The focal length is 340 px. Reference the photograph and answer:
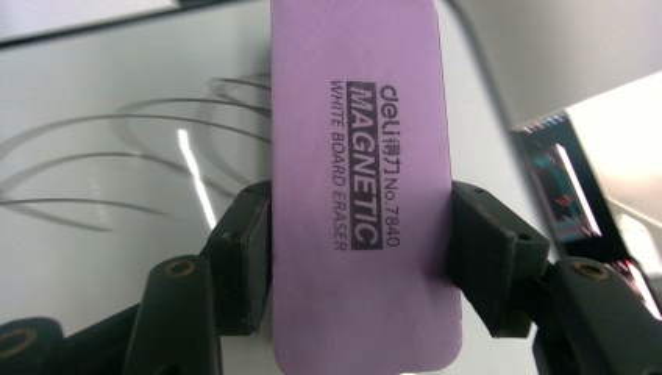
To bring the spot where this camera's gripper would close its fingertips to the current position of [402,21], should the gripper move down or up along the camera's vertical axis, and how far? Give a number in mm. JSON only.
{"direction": "up", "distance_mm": 56}

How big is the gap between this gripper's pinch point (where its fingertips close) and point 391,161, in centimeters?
2.6

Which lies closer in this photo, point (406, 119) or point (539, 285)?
point (539, 285)

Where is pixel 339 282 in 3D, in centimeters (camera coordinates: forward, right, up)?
(9.0, 0.3, -2.5)

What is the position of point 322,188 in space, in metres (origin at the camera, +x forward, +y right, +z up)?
(0.091, -0.002, 0.000)

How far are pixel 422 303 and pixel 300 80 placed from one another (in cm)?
6.9

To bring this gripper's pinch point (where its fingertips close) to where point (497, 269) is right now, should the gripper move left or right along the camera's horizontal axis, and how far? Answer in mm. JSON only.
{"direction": "right", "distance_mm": 28}

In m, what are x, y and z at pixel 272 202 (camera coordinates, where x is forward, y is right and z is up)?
(0.090, -0.015, -0.004)

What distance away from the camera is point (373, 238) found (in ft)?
0.301

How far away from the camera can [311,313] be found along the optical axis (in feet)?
0.294

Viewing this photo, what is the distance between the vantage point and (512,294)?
0.073m

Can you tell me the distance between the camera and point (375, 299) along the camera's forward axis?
9.1cm

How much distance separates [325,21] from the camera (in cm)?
9.4

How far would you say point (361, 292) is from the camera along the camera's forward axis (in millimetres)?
91

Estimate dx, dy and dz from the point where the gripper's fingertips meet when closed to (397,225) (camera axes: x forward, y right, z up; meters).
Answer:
(-0.020, 0.009, -0.002)

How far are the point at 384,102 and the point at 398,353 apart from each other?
0.226 ft

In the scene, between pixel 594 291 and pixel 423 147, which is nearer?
pixel 594 291

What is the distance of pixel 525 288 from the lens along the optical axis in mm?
73

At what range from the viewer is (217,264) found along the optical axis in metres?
0.071

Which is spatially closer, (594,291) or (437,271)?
(594,291)

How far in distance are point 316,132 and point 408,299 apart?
52 mm

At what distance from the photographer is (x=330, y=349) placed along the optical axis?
90 mm

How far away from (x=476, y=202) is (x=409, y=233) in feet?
0.063
